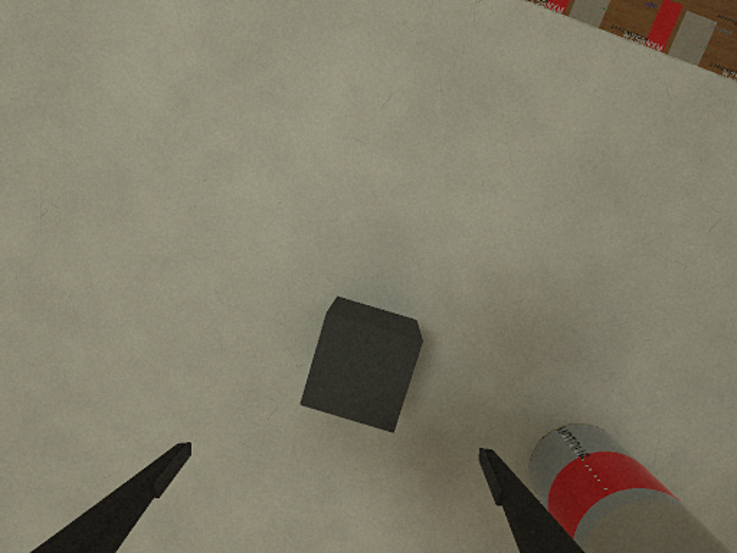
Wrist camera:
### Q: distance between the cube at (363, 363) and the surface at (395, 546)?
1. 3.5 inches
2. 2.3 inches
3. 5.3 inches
3.

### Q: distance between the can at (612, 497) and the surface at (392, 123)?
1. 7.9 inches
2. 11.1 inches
1.

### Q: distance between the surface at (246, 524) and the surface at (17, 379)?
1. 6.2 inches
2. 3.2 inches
1.

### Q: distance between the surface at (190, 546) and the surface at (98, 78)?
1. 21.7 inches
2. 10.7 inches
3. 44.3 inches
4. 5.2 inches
2.

